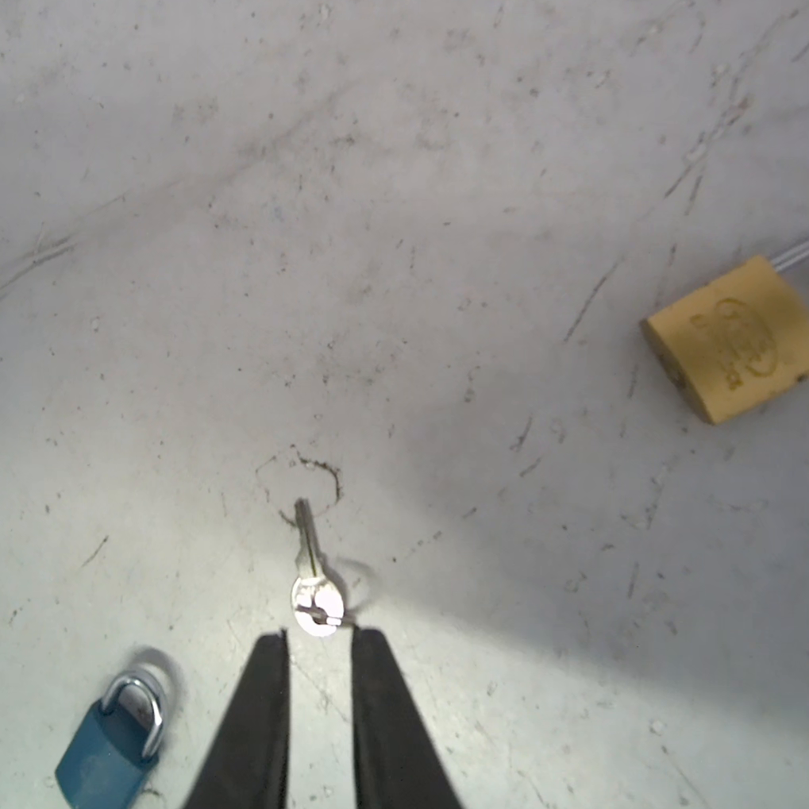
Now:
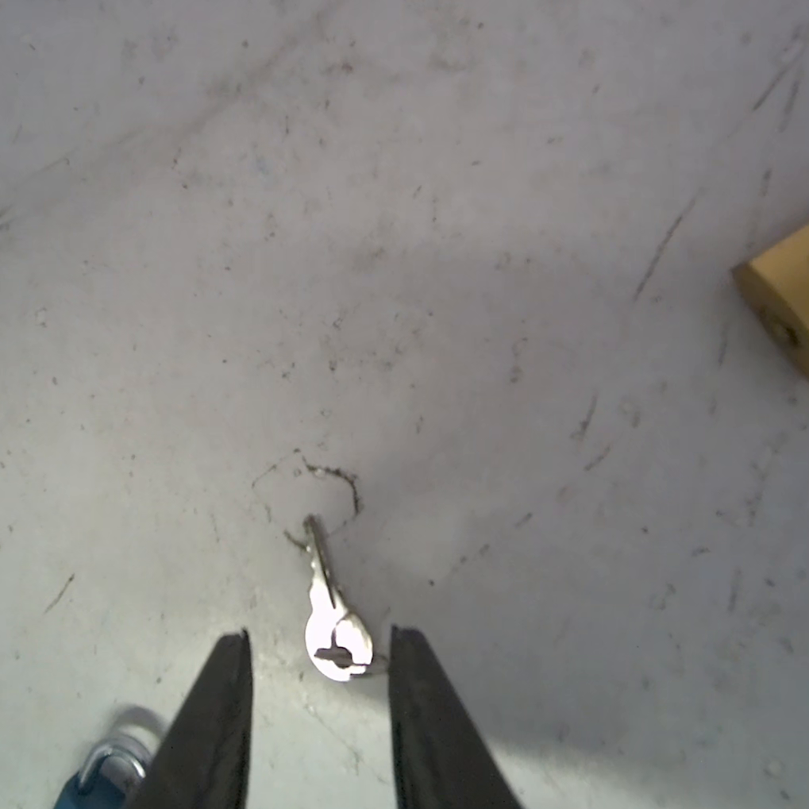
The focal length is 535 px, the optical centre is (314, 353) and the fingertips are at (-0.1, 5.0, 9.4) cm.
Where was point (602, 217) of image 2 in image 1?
[543, 274]
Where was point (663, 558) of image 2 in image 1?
[578, 550]
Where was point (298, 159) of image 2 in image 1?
[307, 211]
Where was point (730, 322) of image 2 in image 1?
[639, 364]
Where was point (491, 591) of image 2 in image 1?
[441, 569]
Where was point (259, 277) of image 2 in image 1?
[271, 303]
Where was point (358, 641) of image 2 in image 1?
[332, 603]
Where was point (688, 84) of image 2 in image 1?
[616, 173]
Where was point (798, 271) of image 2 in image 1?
[682, 328]
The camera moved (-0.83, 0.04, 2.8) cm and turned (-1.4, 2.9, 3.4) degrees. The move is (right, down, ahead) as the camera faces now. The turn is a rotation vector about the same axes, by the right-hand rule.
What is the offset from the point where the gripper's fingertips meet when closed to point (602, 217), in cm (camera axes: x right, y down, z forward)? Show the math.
In image 1: (543, 274)
Lens distortion: small
With the camera's turn undone = (543, 274) rotated by (1.4, -2.9, -3.4) degrees = (507, 250)
Parallax in x = 507 - 602 = -95 px
Pixels from centre = 507 - 314 = 193 px
Depth = (focal length * move right - pixels from centre * move ahead) / parallax = (535 * (-0.83) - 193 * 2.8) / (-95) = (-444.05 - 540.4) / (-95) = -984.45 / (-95) = 10.4 cm
Right of the camera = (x - centre x) * depth / focal length = (602 - 314) * 10.4 / 535 = 5.6 cm
Down from the camera = (y - centre y) * depth / focal length = (217 - 353) * 10.4 / 535 = -2.6 cm
From the fingertips = (right, down, depth) - fingertips = (5.6, -2.6, 10.4) - (-0.1, 5.0, 9.4) = (5.7, -7.6, 1.0) cm
Would closing now pinch that exact spot? no
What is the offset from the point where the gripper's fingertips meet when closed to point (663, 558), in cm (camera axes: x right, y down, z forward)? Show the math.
In image 1: (578, 550)
Lens distortion: small
With the camera's turn undone = (578, 550) rotated by (1.4, -2.9, -3.4) degrees = (554, 516)
Parallax in x = 554 - 663 = -109 px
Pixels from centre = 554 - 314 = 240 px
Depth = (focal length * move right - pixels from centre * move ahead) / parallax = (535 * (-0.83) - 240 * 2.8) / (-109) = (-444.05 - 672) / (-109) = -1116.05 / (-109) = 10.2 cm
Right of the camera ~ 6.6 cm
Down from the camera ~ 3.7 cm
From the fingertips = (right, down, depth) - fingertips = (6.6, 3.7, 10.2) - (-0.1, 5.0, 9.4) = (6.7, -1.3, 0.8) cm
Would closing now pinch that exact spot? no
